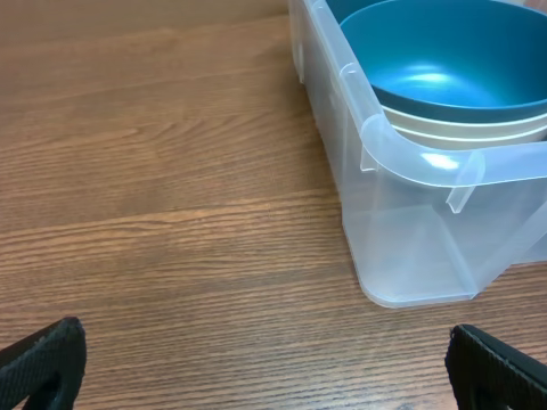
Tell me how far into the scene pixel (370, 372) sits, measured from the camera. Tell me briefly.
Estimated at 0.208 meters.
Give the 3D distance separating pixel (370, 372) and pixel (67, 339). Tell me briefly.
Approximately 0.172 meters.
Is pixel (67, 339) nearer to the point the photo was taken from than pixel (486, 314)? True or false?
True
Is pixel (58, 30) at less than 0.8 meters from the camera? True or false?
True
Which one is deeper in the image, pixel (503, 101) or pixel (368, 338)? Tell me briefly.
Probably pixel (503, 101).
Let me know the depth of pixel (18, 334). Tell me briefly.
0.231 meters from the camera.
